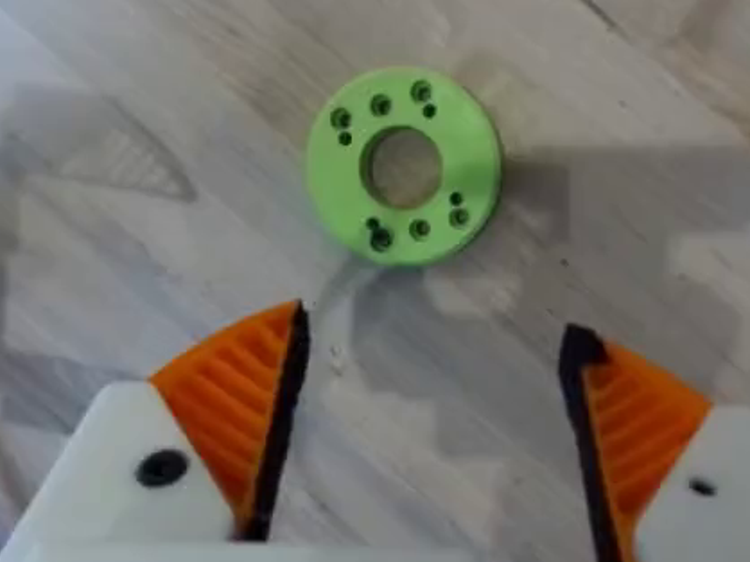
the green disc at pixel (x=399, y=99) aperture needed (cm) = 8.6
